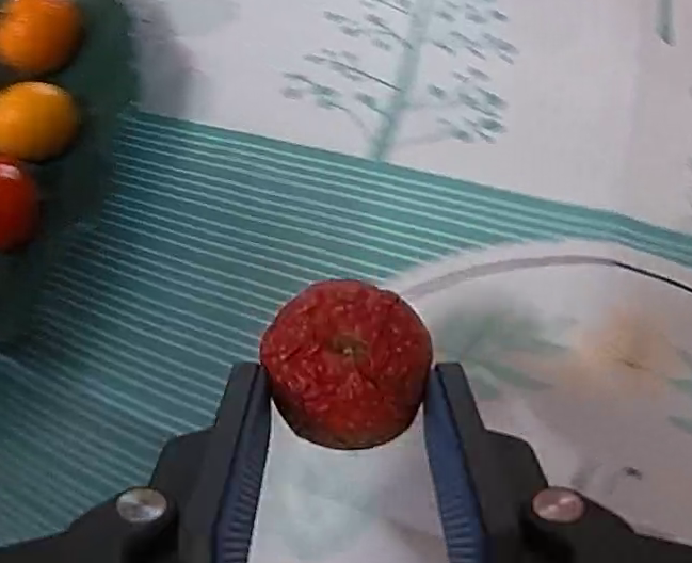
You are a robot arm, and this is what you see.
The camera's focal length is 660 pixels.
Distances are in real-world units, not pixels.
### Judging from the image, how far is the spot at pixel (x=5, y=65) from the spot at pixel (x=58, y=446)? No need to be exact. Reply in plain English.
Close to 180 millimeters.

### what depth is the spot at pixel (x=95, y=78) at
No need to be exact. Reply in plain English.
Approximately 247 millimeters.

### Which is closer to where the photo was taken from, the spot at pixel (x=574, y=237) or the spot at pixel (x=5, y=65)? Reply in plain English.
The spot at pixel (x=574, y=237), by the look of it.

